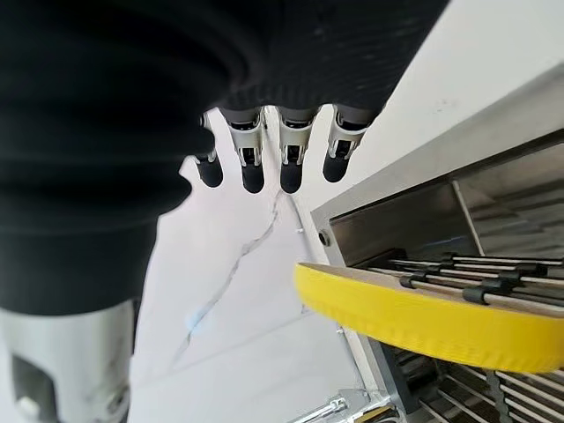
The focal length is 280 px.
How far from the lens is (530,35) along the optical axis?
0.366 feet

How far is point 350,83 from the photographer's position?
0.086 metres

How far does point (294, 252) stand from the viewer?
532 millimetres

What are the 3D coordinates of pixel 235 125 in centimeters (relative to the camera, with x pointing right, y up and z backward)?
(-1.6, 4.8, -13.0)

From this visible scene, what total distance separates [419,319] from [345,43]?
0.143 m

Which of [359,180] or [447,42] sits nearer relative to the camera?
[447,42]

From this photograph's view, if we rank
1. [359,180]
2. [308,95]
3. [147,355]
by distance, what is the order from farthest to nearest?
[147,355] > [359,180] > [308,95]

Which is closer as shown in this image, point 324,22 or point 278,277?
point 324,22

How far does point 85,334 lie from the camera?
0.194 ft

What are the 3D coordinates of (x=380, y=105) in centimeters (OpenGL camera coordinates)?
(4.2, 4.6, -10.5)

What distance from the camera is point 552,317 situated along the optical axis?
146 mm

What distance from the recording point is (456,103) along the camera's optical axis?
158mm

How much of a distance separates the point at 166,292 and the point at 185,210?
6.05 inches

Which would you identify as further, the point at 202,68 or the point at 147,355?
the point at 147,355

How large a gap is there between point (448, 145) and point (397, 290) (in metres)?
0.095

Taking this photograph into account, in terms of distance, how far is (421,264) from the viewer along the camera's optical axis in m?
0.337

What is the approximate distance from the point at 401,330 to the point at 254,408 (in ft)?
1.472

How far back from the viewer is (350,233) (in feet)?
1.217

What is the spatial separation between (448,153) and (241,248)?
39.6 cm

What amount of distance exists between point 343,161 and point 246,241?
383 mm

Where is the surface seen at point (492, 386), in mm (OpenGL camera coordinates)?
(240, -172, -297)

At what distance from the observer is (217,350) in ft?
1.654

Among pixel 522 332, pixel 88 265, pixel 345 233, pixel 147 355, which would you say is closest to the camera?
pixel 88 265
